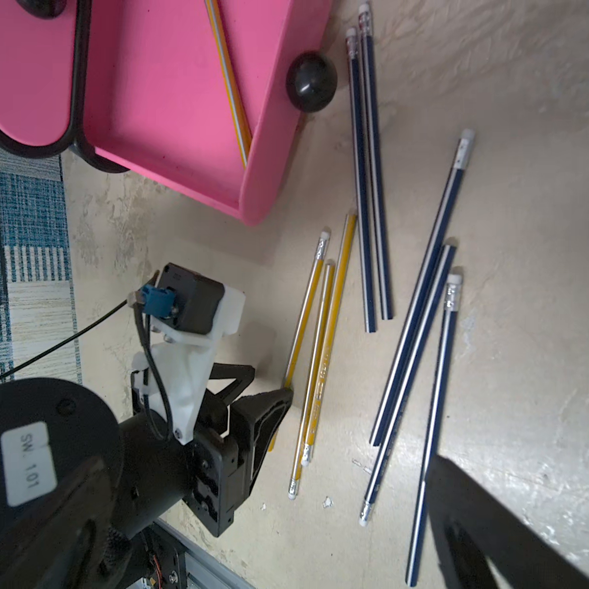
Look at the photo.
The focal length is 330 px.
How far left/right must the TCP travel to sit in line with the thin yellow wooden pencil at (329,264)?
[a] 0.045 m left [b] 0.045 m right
b

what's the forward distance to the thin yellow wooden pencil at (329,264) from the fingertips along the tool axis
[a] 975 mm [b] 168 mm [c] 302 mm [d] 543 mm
b

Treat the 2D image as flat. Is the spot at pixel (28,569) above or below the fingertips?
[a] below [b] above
a

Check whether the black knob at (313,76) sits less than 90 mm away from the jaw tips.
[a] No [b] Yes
a

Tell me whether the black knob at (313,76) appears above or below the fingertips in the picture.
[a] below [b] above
b

